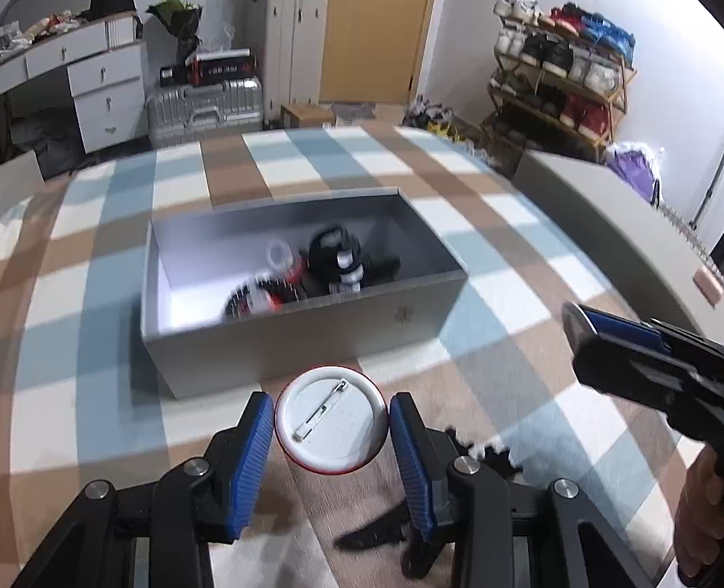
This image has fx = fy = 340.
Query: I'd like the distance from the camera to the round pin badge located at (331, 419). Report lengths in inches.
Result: Close to 4.6in.
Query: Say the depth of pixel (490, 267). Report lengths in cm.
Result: Approximately 31.5cm.
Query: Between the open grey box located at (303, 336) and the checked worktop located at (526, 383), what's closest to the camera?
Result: That would be the open grey box.
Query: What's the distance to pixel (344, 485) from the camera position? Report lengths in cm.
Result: That's 16.2cm.
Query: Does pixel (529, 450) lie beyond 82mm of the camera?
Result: yes
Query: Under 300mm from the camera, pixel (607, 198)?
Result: no
